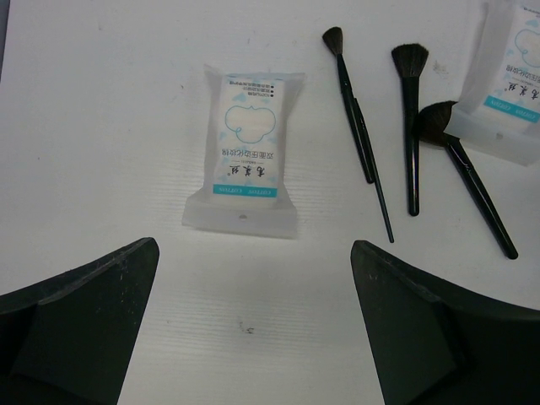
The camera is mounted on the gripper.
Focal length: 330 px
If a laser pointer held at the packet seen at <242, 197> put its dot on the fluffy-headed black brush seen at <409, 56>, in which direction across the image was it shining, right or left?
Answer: Right.
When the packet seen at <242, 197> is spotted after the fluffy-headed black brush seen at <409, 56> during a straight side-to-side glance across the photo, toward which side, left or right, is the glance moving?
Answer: Left.
